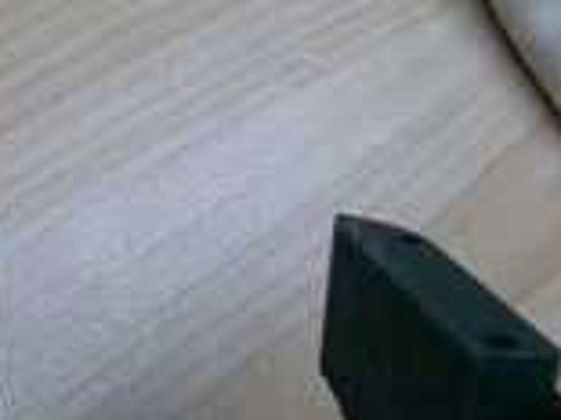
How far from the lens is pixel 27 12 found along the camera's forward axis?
16.9cm

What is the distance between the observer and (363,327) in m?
0.096

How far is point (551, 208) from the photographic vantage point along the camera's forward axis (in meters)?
0.165

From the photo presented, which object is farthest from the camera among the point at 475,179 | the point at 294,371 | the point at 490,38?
the point at 490,38

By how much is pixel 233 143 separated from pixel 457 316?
0.282 ft

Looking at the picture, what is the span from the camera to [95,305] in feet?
0.445

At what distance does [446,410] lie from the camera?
79mm

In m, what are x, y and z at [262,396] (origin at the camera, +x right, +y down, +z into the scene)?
(-0.003, 0.031, 0.133)

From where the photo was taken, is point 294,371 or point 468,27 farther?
point 468,27

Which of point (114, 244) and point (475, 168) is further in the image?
point (475, 168)

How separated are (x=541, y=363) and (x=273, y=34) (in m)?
0.117

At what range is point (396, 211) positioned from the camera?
0.158m

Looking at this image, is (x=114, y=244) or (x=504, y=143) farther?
(x=504, y=143)

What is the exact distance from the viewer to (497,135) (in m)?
0.173

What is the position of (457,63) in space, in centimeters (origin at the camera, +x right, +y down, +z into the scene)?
(3.6, -3.1, 18.2)

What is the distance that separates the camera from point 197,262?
14.4 centimetres

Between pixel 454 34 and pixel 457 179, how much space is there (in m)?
0.039

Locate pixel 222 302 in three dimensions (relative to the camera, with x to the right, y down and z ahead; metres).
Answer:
(-0.011, 0.016, 0.141)

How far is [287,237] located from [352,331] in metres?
0.054

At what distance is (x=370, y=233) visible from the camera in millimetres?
100

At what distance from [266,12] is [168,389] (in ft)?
0.298

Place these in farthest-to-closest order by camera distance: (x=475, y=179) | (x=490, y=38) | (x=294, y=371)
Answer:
(x=490, y=38), (x=475, y=179), (x=294, y=371)
